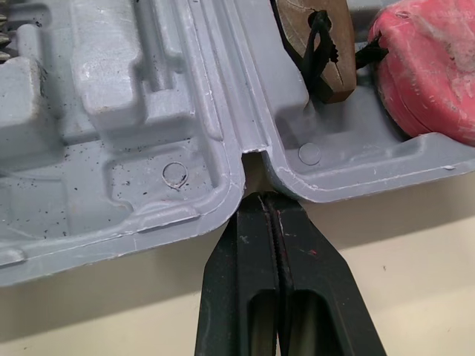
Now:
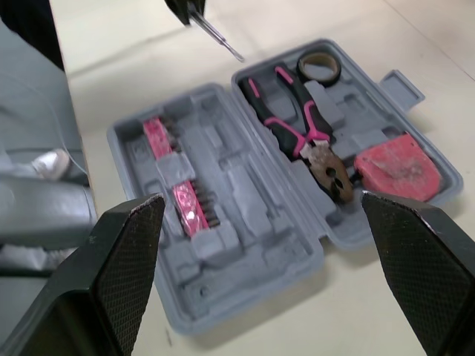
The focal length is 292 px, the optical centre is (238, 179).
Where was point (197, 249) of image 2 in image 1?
out of view
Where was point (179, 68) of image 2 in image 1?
out of view
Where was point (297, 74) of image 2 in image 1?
out of view
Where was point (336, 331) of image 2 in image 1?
out of view
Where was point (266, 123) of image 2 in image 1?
out of view
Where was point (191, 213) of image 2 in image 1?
out of view
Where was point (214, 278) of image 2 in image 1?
out of view
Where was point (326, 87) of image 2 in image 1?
out of view
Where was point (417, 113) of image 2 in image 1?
out of view
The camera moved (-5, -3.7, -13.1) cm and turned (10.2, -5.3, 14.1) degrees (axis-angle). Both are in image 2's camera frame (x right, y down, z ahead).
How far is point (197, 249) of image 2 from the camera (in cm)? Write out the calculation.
Match in image 1: out of view, so can't triangulate
Depth by eye ≈ 21.6 cm
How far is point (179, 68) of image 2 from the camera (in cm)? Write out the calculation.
Match in image 1: out of view, so can't triangulate
Depth by eye ≈ 32.5 cm
